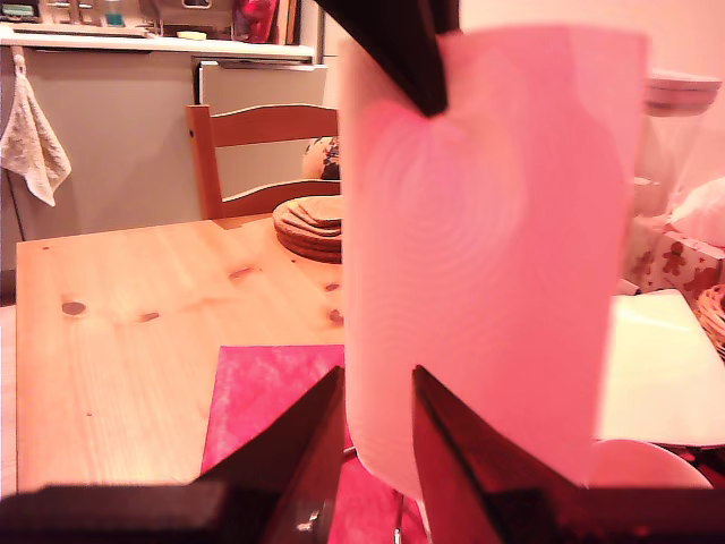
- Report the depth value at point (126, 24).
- 187 cm
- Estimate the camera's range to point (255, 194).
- 87 cm
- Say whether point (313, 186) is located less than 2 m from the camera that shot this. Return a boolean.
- true
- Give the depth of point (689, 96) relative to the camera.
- 48 cm
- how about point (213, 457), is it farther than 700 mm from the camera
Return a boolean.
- false
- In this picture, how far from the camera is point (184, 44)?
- 176 cm
